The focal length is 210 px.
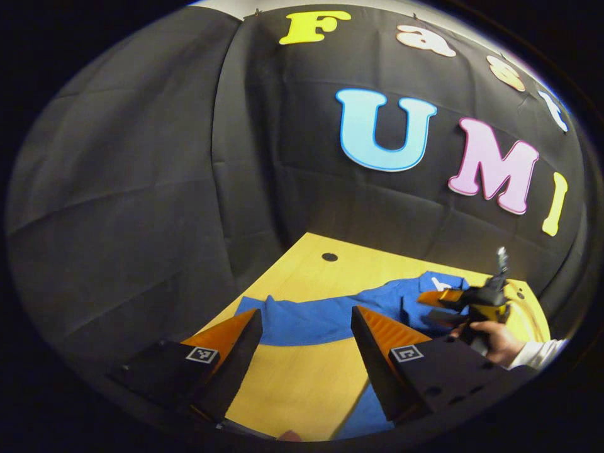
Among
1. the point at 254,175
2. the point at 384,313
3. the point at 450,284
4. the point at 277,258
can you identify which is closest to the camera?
the point at 384,313

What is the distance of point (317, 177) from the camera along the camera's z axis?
0.765 meters

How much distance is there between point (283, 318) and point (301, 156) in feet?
2.112

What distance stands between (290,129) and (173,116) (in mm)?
462

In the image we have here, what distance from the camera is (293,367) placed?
300mm

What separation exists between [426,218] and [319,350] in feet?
2.070

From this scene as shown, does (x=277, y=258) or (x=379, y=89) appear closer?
(x=379, y=89)

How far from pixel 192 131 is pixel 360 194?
0.701m

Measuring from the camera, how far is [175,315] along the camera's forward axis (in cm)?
70.5

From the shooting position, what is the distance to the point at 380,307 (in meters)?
0.491

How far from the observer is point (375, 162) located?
0.645 metres

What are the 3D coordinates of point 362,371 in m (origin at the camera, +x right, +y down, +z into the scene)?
(0.119, 0.326, 0.286)

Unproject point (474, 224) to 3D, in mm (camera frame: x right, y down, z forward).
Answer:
(671, -16, 572)

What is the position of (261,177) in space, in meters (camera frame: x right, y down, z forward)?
(-0.179, -0.248, 0.853)

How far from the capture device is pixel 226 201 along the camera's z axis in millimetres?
809

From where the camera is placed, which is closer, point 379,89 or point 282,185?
point 379,89

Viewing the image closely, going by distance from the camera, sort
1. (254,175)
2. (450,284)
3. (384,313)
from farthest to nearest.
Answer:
1. (254,175)
2. (450,284)
3. (384,313)

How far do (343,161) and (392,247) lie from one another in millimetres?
443

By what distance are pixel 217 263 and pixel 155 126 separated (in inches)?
28.57

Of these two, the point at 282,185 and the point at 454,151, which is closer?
the point at 454,151

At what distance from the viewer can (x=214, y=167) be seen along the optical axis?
0.730 meters

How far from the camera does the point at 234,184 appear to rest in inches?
31.74

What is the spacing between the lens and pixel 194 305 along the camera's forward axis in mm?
795
